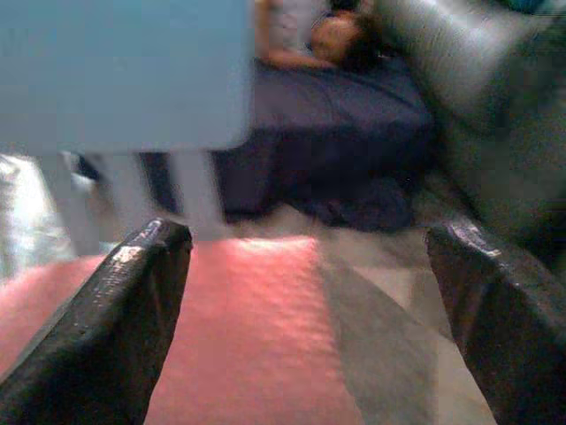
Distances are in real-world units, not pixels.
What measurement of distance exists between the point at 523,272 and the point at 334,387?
331 millimetres

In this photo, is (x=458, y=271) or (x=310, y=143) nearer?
(x=458, y=271)

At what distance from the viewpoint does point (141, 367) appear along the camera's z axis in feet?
0.230

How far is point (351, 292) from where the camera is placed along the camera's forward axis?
80.1 cm

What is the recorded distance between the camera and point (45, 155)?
17.34 inches

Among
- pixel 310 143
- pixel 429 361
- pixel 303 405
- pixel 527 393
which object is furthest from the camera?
pixel 310 143

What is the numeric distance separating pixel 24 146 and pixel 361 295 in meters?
0.663

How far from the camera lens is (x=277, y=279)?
0.419m

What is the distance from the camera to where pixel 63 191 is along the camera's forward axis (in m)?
0.470

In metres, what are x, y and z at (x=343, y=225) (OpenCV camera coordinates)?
(0.151, 0.037, 0.907)

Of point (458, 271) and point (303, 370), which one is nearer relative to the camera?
point (458, 271)

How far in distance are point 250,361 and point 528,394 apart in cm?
31.6

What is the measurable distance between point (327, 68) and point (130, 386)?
1.067 m

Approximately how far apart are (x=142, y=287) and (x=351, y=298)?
0.767 m

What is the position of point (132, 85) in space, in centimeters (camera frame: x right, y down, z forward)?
(-16.1, -13.4, 38.0)

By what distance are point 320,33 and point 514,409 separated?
108.5 cm

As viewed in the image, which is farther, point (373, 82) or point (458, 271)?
point (373, 82)

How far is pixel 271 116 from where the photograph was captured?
2.836ft

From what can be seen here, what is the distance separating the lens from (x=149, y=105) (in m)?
0.394

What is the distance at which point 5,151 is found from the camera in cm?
43.3

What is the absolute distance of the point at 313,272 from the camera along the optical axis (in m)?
0.453

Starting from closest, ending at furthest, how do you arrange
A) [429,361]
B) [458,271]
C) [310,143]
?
[458,271] → [429,361] → [310,143]

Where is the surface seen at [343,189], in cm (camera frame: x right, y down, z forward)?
(15.5, -5.6, 92.7)
